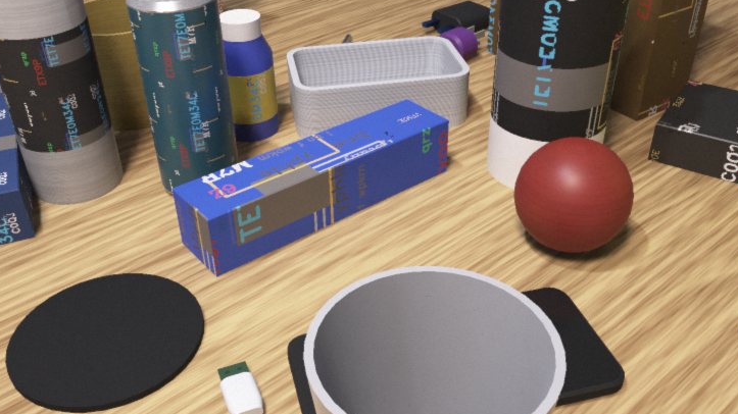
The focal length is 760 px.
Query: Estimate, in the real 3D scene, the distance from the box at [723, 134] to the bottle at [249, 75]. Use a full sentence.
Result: The vector from the box at [723, 134] to the bottle at [249, 75] has a length of 32.5 cm.
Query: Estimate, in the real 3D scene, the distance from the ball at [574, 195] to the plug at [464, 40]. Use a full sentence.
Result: The vector from the ball at [574, 195] to the plug at [464, 40] has a length of 29.7 cm.
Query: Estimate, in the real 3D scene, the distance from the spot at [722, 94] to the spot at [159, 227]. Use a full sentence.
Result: The vector from the spot at [722, 94] to the spot at [159, 227] has a length of 40.9 cm.
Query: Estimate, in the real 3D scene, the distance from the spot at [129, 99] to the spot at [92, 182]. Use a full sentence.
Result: The vector from the spot at [129, 99] to the spot at [92, 182] has a length of 9.8 cm.
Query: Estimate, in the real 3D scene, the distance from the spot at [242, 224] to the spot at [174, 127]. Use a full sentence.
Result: The vector from the spot at [242, 224] to the spot at [174, 127] has a length of 8.7 cm.
